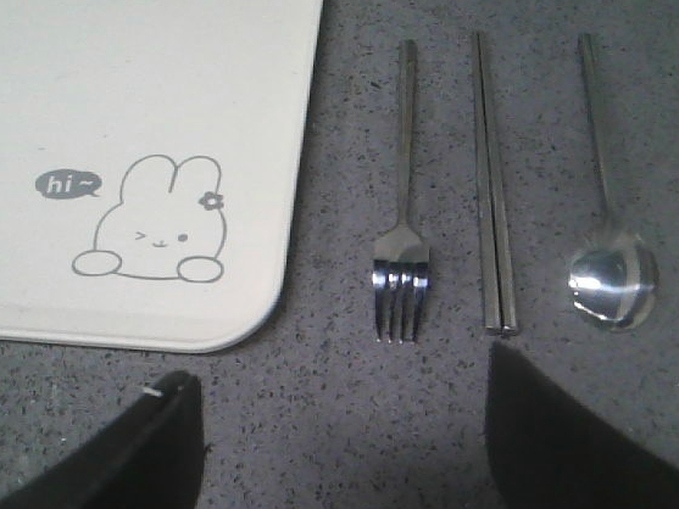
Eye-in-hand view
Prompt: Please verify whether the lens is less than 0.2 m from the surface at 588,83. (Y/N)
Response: N

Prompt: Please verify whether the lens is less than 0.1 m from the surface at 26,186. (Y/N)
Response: N

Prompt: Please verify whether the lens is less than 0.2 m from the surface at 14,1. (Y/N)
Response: N

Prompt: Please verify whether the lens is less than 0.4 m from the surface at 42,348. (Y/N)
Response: Y

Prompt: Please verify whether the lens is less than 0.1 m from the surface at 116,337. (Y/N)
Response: N

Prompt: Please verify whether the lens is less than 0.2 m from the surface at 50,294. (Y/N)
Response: N

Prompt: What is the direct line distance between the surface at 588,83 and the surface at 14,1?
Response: roughly 0.339 m

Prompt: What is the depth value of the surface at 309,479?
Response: roughly 0.225 m

